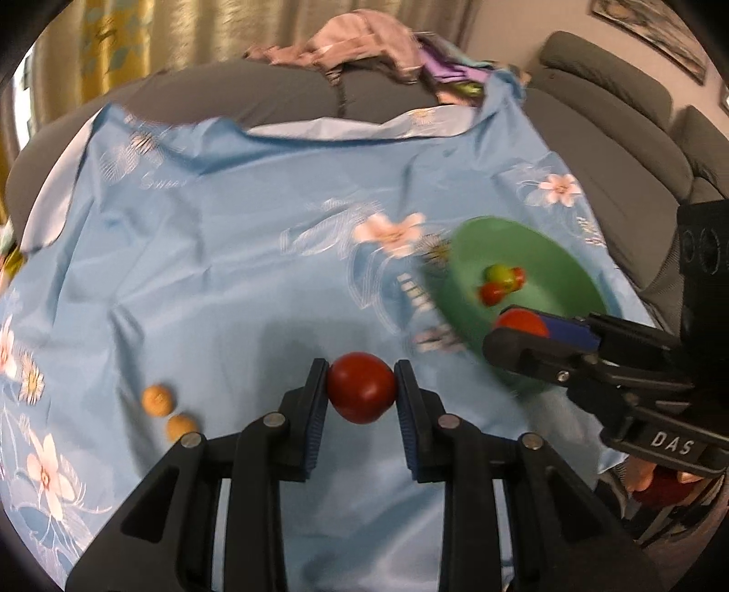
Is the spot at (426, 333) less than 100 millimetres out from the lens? nope
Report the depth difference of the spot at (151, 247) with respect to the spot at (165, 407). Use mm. The spot at (151, 247) is 78 millimetres farther back.
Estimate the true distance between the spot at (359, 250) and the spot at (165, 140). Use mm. My estimate is 365 millimetres.
